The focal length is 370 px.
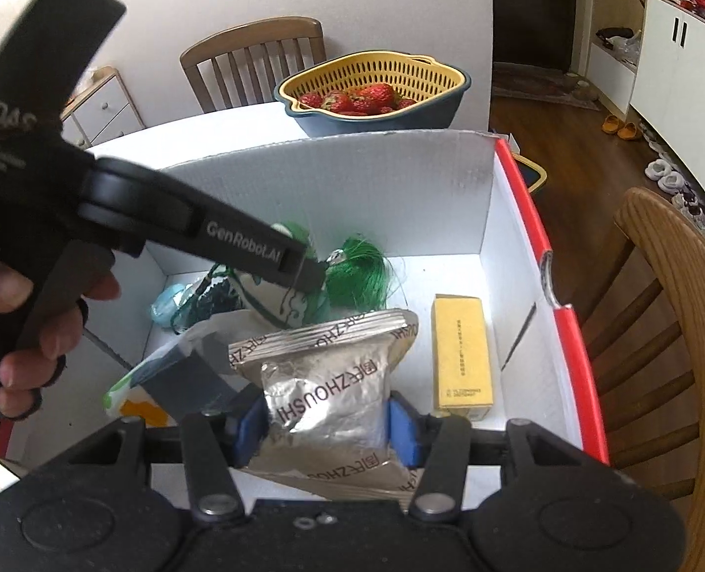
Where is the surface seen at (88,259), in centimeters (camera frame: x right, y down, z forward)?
(-9.8, -1.2, 11.2)

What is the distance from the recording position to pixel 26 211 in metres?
0.077

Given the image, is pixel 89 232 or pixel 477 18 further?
pixel 477 18

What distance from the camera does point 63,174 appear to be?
0.261ft

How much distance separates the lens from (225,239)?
4.46 inches

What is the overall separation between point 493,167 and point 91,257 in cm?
22.1

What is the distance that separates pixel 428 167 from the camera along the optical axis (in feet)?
0.726

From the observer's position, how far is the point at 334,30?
0.946 meters

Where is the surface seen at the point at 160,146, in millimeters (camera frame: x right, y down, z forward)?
(-291, -221, 485)

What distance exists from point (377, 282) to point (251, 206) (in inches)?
4.14

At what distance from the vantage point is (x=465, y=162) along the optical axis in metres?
0.215

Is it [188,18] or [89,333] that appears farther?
[188,18]

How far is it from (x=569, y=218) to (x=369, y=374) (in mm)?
1504

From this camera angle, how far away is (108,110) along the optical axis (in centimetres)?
98.0

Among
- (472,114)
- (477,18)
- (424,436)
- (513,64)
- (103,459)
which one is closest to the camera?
(103,459)

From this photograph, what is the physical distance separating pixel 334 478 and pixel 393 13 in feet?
3.925

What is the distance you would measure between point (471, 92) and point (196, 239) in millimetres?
1271

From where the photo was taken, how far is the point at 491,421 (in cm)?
20.3

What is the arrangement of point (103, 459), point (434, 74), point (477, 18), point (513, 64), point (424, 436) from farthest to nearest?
point (513, 64), point (477, 18), point (434, 74), point (424, 436), point (103, 459)

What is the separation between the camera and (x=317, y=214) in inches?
10.10

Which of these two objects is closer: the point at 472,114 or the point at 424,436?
the point at 424,436

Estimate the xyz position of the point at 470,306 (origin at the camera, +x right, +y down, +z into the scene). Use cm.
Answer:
(7.2, 1.2, 21.6)

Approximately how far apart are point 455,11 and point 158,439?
1.239 meters
